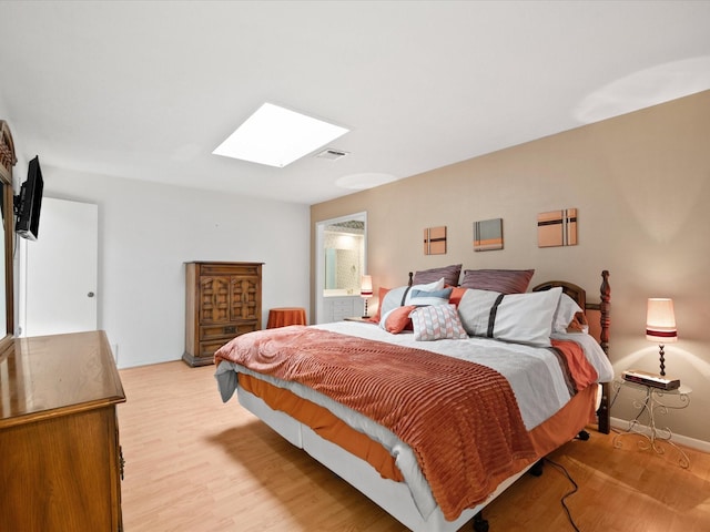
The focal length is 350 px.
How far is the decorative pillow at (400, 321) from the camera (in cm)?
307.0
